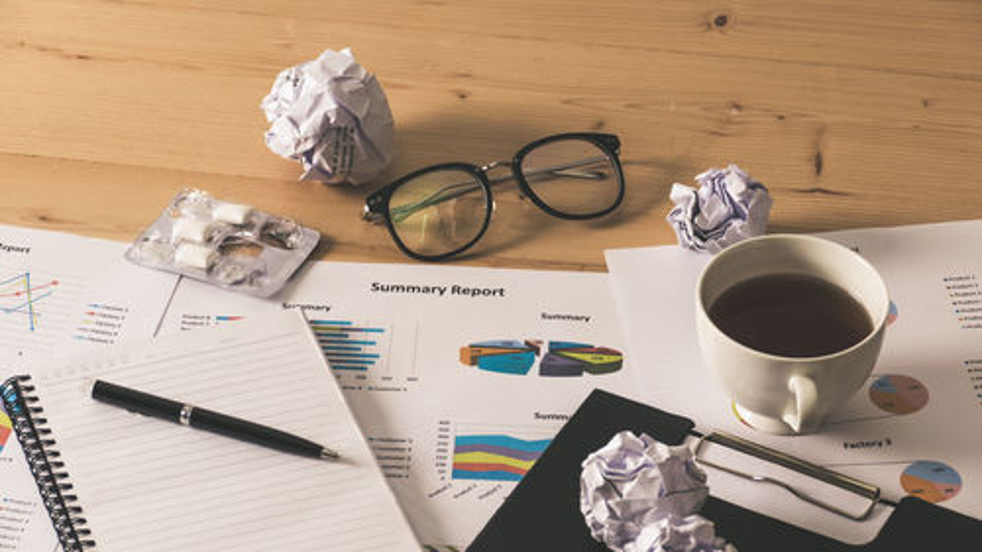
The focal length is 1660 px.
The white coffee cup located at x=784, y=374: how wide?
Roughly 93 mm.
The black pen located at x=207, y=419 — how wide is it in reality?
Roughly 9 mm.
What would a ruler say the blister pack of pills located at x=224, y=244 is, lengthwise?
Roughly 93 mm.
